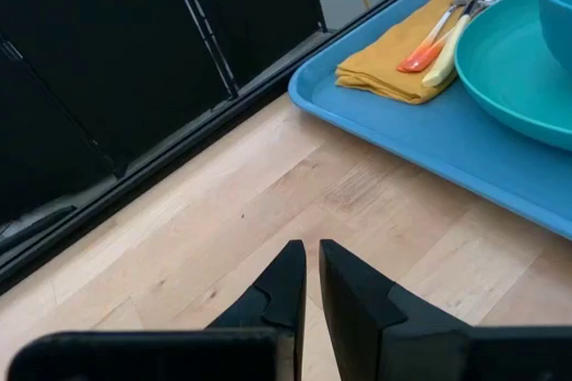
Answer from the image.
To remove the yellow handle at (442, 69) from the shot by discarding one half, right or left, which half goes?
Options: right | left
right
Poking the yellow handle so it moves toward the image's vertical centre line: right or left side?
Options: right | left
right
